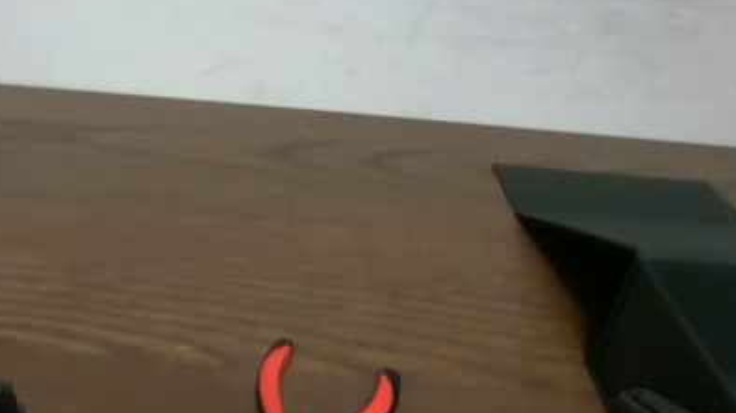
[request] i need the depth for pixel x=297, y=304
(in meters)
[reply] 0.364 meters
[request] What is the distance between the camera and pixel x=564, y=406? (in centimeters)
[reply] 32.5 centimeters
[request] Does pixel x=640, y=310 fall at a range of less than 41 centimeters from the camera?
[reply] yep
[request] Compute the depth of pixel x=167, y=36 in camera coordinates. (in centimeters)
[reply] 56.1 centimeters
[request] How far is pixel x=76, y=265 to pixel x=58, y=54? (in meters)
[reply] 0.301 meters
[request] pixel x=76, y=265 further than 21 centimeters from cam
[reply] yep
